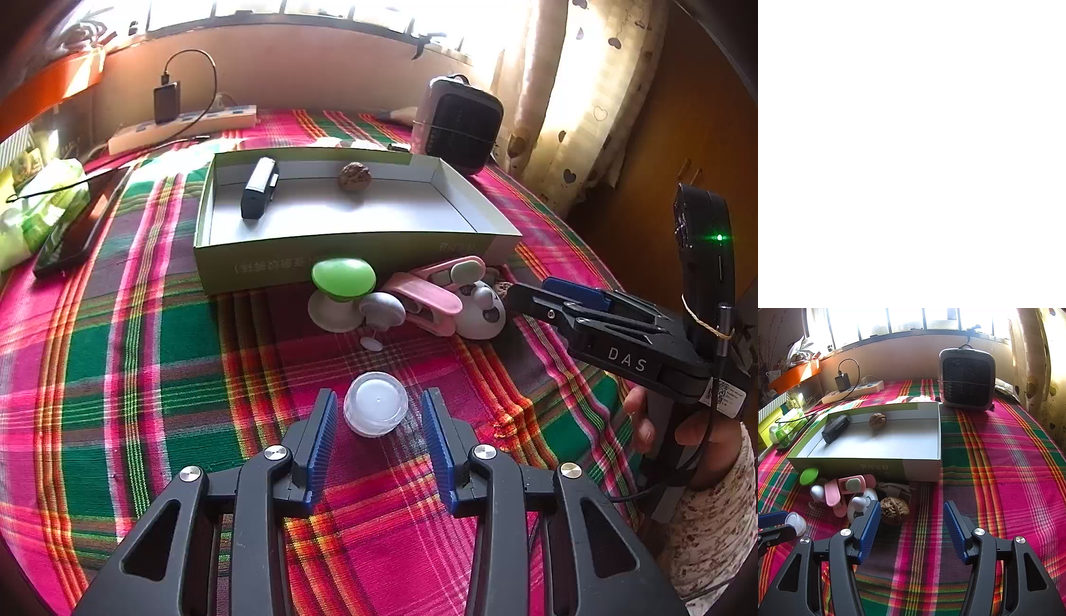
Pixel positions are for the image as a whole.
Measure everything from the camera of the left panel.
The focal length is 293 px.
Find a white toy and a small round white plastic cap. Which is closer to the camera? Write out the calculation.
White toy: at (480, 315), depth ~ 17.2 cm
Small round white plastic cap: at (374, 410), depth ~ 11.9 cm
Compare the depths: 11.9 < 17.2
Closer: small round white plastic cap
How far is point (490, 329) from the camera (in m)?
0.174
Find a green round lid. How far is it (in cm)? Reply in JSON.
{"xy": [343, 277], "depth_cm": 14.4}
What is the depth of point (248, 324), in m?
0.148
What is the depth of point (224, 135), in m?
0.305
